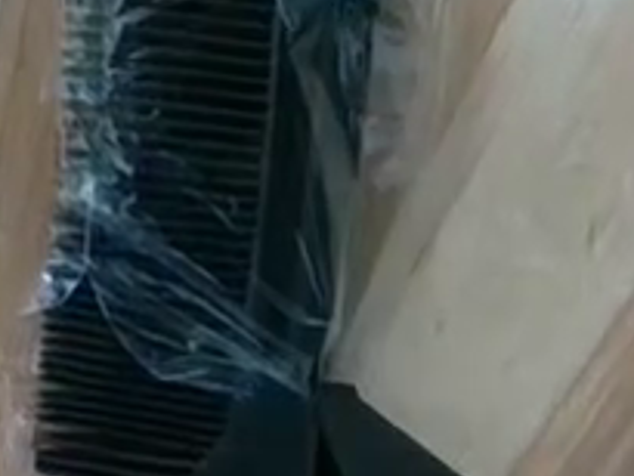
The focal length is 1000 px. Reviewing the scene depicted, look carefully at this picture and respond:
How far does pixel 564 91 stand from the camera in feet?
0.22

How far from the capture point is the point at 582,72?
6.6cm

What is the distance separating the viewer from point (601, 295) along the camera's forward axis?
7.4 cm

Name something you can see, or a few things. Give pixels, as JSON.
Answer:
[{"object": "black comb", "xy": [193, 174]}]

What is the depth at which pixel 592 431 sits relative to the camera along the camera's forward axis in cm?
8.0

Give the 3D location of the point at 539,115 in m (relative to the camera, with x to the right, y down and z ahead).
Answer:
(0.014, -0.008, 0.067)

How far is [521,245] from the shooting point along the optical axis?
0.234ft

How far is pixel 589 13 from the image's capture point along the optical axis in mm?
64

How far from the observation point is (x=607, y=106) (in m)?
0.07

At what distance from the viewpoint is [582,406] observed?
79 millimetres
